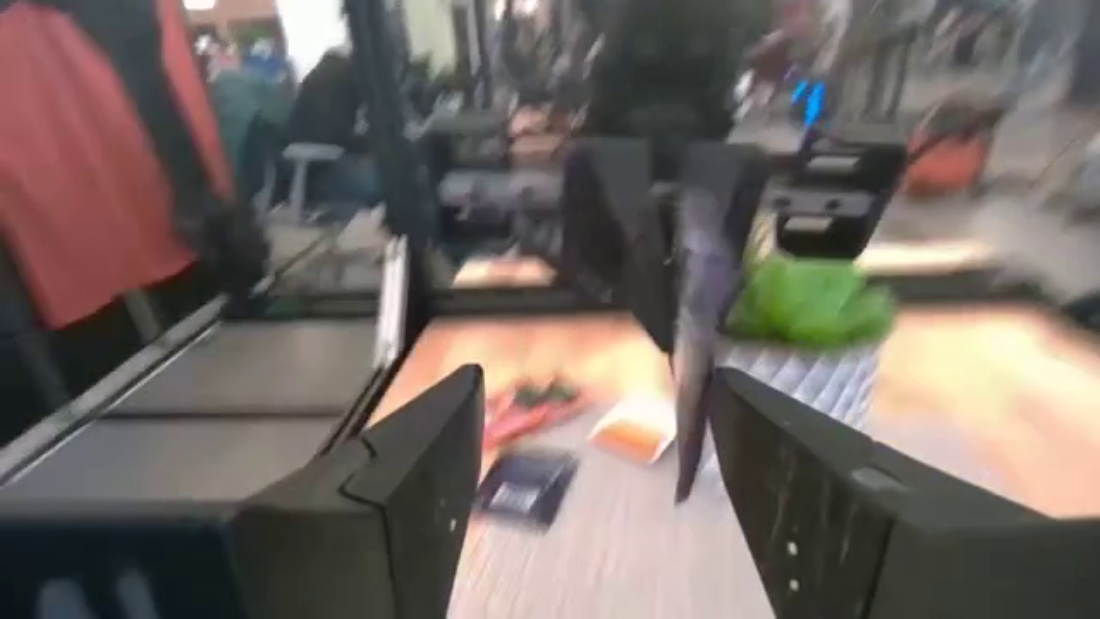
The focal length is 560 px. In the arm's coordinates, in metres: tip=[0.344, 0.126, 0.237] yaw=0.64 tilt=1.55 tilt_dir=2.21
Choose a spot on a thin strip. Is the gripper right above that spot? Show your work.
Thin strip: at (698, 344)
Where the gripper would land: below the image
Error right in the image: about 0.031 m
Error up in the image: about 0.050 m
Image right, in the arm's axes = (cos(yaw), sin(yaw)) = (cos(0.64), sin(0.64)) = (0.802, 0.597)
Image up, in the arm's axes = (-sin(yaw), cos(yaw)) = (-0.597, 0.802)
Move = error right * image right + error up * image up = 0.031 * (0.802, 0.597) + 0.050 * (-0.597, 0.802) = (-0.005, 0.059) m
Target = tip + move = (0.344, 0.126) + (-0.005, 0.059) = (0.339, 0.185) m
Distance to move = sqrt((-0.005)^2 + 0.059^2) = 0.059 m
Lined up (within 0.02 m)? 0.059 >= 0.02, so no
